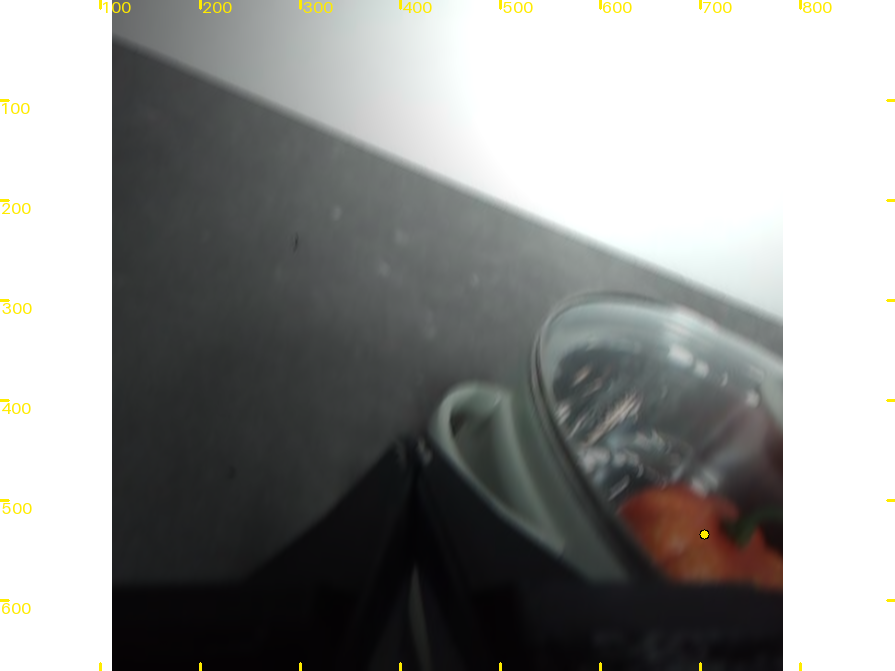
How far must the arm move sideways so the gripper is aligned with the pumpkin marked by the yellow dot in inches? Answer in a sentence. Taken left-right from the claw, the pumpkin marked by the yellow dot is located 4.8 inches to the right.
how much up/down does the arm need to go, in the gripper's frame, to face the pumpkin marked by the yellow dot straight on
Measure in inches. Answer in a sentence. Measured in the wrist cam image, the pumpkin marked by the yellow dot's vertical distance from the end effector's aim line is 4.3 inches down.
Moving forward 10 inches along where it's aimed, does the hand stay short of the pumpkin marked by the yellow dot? No.
